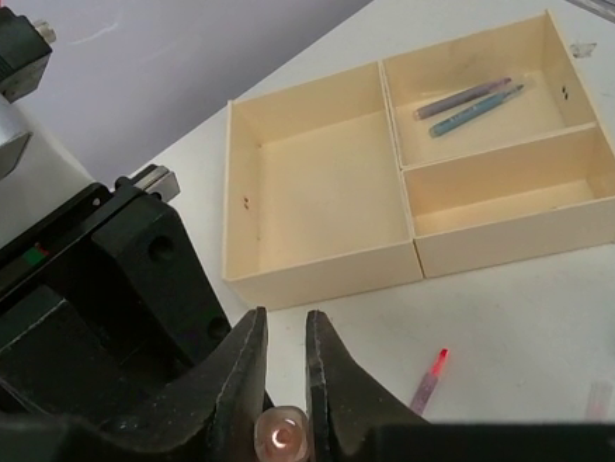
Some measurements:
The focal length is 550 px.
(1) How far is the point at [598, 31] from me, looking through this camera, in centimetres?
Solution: roughly 59.4 centimetres
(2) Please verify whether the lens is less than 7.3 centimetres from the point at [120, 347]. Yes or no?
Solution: no
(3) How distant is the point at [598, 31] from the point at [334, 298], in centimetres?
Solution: roughly 40.6 centimetres
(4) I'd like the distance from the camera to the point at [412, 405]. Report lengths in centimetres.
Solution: roughly 43.5 centimetres
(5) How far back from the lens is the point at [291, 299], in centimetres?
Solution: roughly 51.2 centimetres
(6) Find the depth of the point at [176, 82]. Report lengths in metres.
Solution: roughly 0.711 metres
